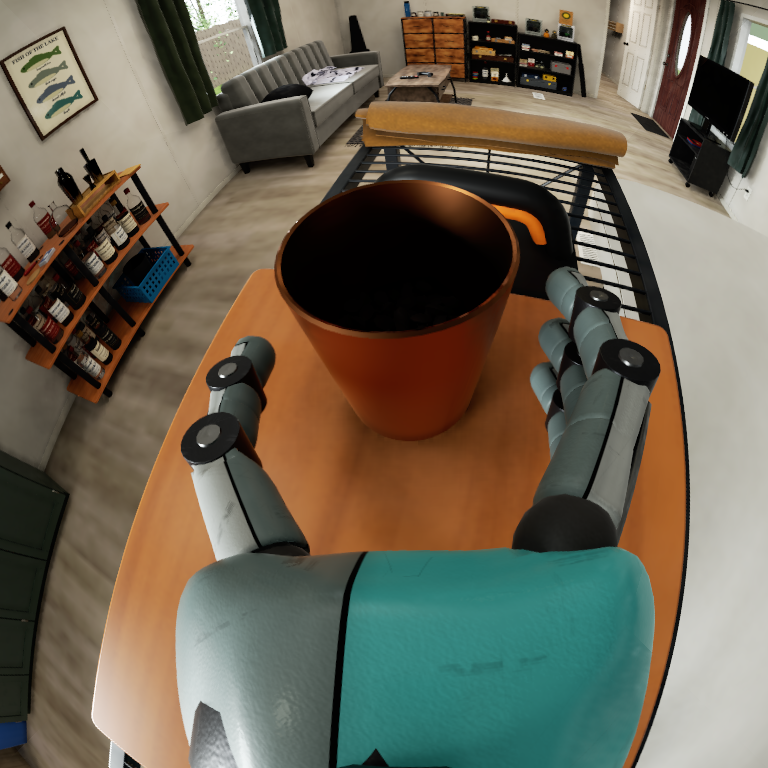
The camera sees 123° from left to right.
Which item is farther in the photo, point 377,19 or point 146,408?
point 377,19

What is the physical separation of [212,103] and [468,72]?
3.689 meters

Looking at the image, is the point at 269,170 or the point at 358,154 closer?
the point at 358,154

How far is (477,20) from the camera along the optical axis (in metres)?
2.712

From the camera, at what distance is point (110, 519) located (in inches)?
49.13

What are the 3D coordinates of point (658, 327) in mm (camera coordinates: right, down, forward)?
(165, -34, 170)

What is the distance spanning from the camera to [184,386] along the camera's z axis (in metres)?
1.550

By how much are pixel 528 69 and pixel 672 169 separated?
257.1cm

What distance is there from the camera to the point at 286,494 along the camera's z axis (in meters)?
0.151

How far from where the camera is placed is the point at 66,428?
5.025 feet

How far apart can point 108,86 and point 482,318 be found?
8.869 ft

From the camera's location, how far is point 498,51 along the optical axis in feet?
10.312

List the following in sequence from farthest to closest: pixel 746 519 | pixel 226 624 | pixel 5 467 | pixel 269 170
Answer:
1. pixel 269 170
2. pixel 5 467
3. pixel 746 519
4. pixel 226 624

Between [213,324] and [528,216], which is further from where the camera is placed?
[213,324]

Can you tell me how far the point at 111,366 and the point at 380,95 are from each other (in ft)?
13.548

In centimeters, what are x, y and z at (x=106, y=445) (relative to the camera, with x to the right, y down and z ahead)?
(-143.2, 31.7, 144.2)

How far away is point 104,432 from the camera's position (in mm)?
1482

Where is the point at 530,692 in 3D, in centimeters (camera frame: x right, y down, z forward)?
(1.3, 2.8, 2.2)

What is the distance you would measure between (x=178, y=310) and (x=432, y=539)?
7.018 feet

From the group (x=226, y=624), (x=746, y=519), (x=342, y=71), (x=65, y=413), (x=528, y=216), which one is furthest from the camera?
(x=342, y=71)

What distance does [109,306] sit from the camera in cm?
179.7

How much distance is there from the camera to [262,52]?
2150mm

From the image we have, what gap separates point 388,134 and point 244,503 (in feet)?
1.377
